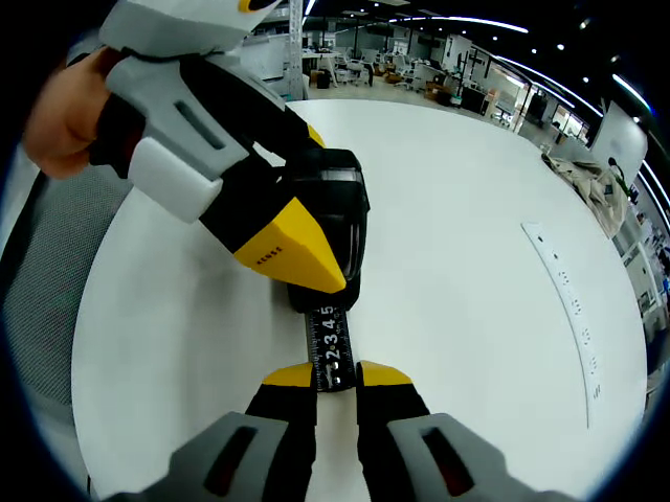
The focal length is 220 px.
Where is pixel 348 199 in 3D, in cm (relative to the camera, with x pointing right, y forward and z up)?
(0.4, 9.8, 2.7)

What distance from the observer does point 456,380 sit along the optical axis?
12.0cm

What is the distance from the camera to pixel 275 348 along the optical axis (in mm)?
131

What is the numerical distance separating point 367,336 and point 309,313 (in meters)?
0.042

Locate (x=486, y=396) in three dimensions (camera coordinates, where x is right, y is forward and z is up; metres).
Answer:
(0.106, 0.110, -0.100)

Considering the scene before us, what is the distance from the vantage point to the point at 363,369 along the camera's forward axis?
3.67 inches

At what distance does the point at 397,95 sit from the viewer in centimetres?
304.0

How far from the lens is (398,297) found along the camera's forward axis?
6.12 inches

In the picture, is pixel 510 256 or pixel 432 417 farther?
pixel 510 256

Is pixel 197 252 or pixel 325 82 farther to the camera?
pixel 325 82

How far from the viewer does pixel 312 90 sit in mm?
3015

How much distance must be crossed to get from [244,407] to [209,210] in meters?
0.118

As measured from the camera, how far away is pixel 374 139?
0.987ft

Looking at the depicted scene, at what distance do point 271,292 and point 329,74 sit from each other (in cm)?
467.1

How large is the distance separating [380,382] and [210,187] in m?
0.094

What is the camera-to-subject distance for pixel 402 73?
130.82 inches

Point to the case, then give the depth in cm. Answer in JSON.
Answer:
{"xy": [329, 226], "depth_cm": 9.9}

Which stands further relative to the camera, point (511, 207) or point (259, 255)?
point (511, 207)
